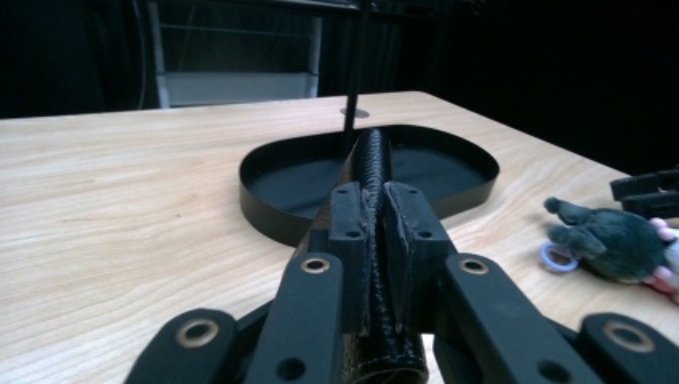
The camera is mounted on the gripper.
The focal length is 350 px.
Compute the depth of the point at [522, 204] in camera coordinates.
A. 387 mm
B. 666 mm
A
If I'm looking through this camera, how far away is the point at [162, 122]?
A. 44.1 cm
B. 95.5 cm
A
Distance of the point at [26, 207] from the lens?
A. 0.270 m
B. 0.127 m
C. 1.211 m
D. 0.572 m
A
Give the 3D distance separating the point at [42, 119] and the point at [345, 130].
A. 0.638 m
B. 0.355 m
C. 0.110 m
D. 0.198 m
B
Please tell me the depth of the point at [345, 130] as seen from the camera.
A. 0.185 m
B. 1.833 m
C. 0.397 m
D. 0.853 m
C
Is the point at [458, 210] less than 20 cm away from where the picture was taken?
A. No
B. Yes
A
